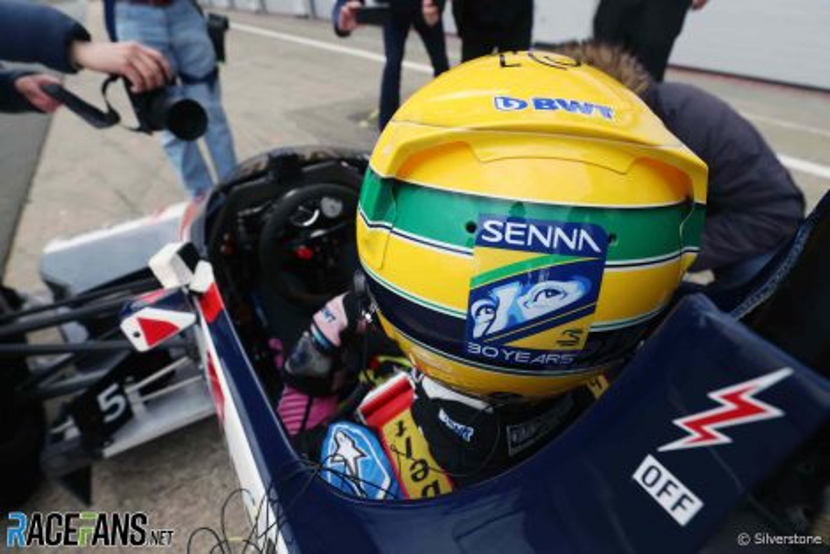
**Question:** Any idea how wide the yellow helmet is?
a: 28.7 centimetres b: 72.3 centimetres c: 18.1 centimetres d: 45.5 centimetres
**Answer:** a

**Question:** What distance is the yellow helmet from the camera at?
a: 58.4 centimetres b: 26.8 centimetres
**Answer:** a

